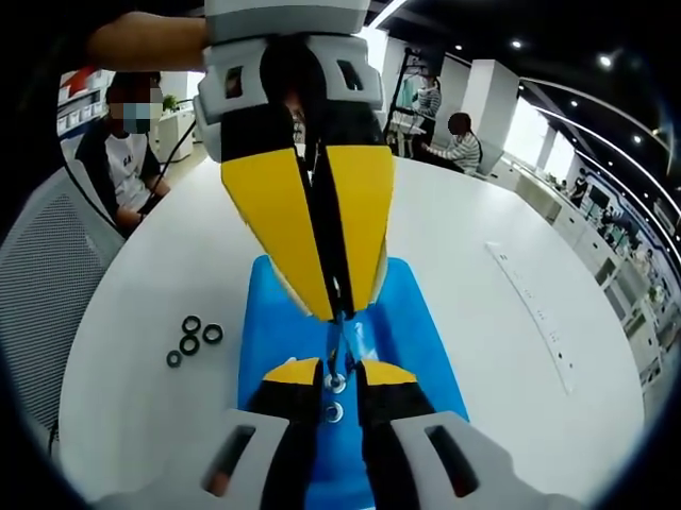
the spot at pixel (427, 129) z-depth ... 190.0 cm
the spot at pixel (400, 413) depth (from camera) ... 6.2 cm
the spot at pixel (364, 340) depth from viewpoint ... 17.8 cm
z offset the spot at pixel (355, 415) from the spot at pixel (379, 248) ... 6.9 cm
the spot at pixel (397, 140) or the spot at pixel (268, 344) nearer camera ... the spot at pixel (268, 344)
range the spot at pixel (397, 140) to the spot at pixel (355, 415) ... 229.6 cm
